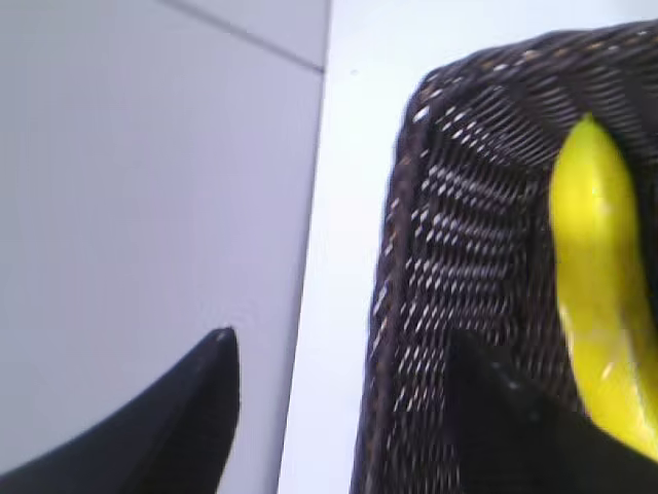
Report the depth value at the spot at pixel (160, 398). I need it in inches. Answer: 3.4 in
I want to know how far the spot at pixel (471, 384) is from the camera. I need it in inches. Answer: 3.8 in
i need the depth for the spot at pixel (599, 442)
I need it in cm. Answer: 7.5 cm
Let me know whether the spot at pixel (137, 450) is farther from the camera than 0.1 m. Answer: no
